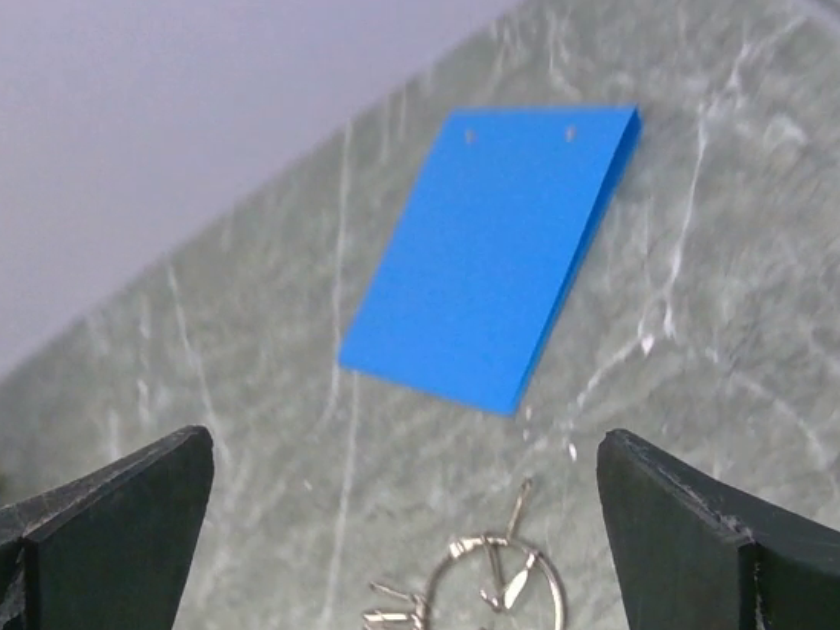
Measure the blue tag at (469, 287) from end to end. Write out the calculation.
Actual span ≈ 22.5 cm
Edge pixels: (423, 390), (550, 108)
Span in pixels = √((550 − 423)² + (390 − 108)²) = 309 px
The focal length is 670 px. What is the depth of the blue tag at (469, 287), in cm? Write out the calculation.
Distance from the camera = focal length × actual span / span in pixels = 670 × 22.5 / 309 = 48.8 cm
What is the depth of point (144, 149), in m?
0.627
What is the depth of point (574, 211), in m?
0.437
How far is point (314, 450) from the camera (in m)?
0.468
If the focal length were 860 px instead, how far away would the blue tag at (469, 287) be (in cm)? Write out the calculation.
Distance from the camera = focal length × actual span / span in pixels = 860 × 22.5 / 309 = 62.6 cm
